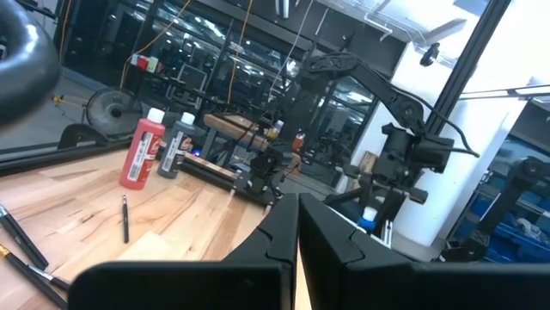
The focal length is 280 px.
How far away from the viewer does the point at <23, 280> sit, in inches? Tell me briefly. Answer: The distance from the camera to the point at <23, 280> is 11.1in.
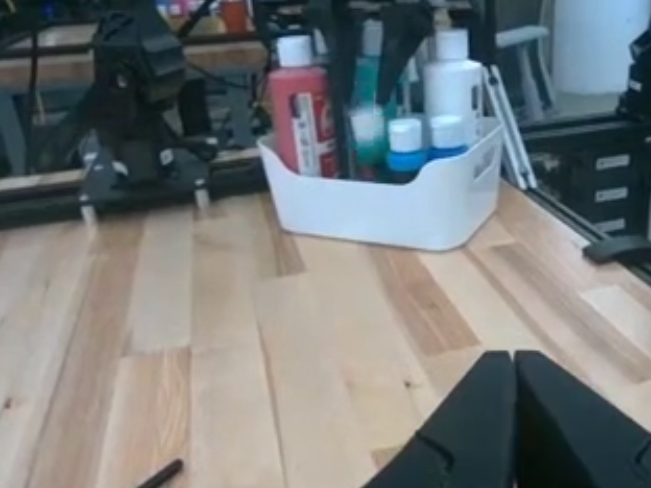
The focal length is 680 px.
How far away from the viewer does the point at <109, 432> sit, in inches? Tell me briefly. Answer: The distance from the camera to the point at <109, 432> is 15.5in.
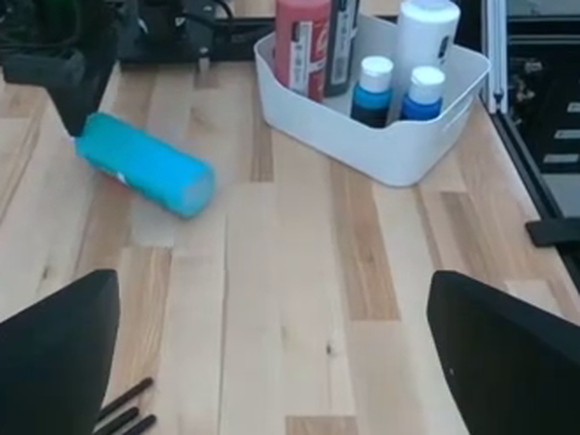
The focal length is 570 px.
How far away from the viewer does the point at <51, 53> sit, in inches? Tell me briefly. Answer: The distance from the camera to the point at <51, 53> is 16.1in.
